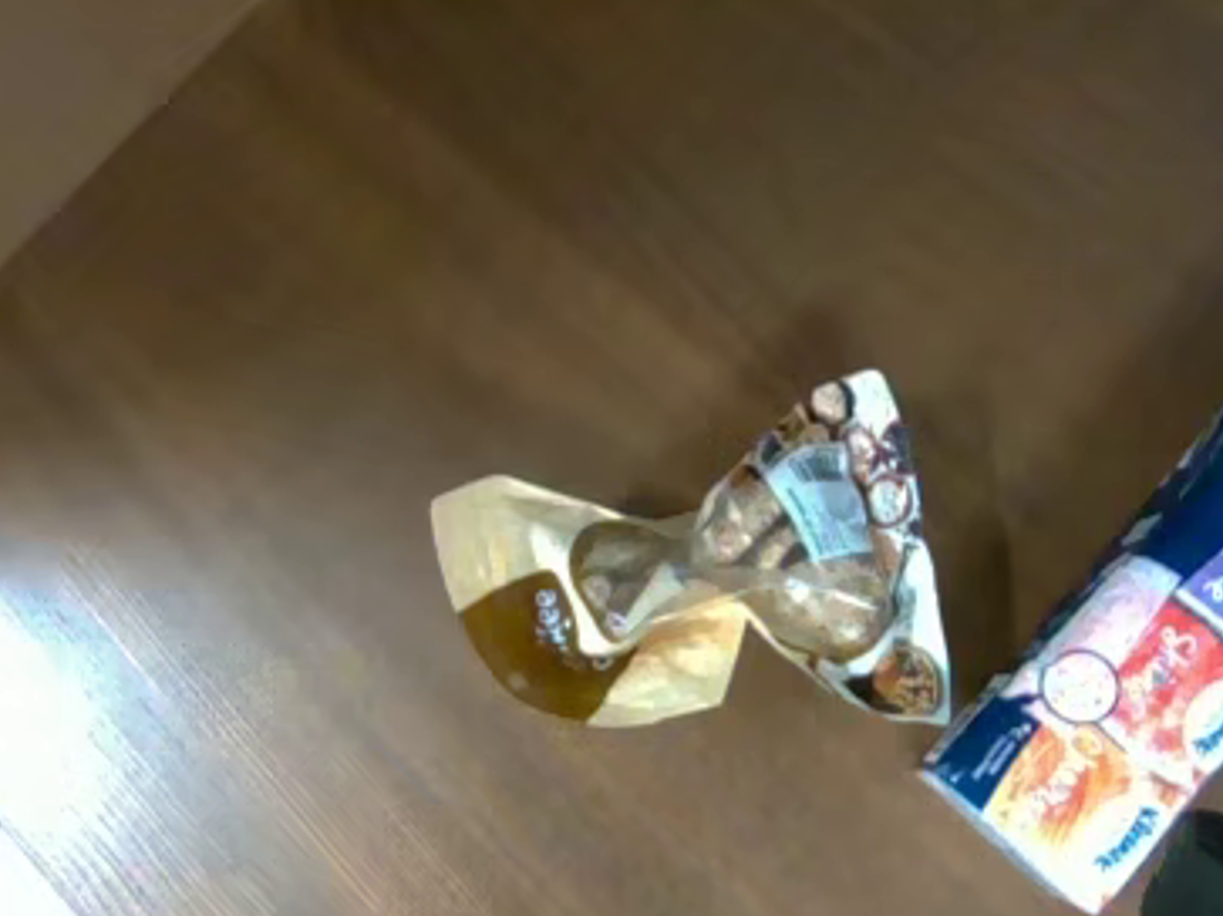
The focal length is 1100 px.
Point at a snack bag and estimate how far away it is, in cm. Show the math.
Position in the image: (611, 601)
Edge pixels: (485, 665), (920, 542)
Size in the image = √((920 − 485)² + (665 − 542)²) = 452 px
Actual size ≈ 18.0 cm
Depth = focal length × actual size / size in the image = 1100 × 18.0 / 452 = 43.8 cm
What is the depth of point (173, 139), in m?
0.574
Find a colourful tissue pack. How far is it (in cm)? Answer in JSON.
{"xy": [1083, 752], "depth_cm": 39.5}
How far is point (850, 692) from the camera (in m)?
0.430
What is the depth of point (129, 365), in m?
0.548
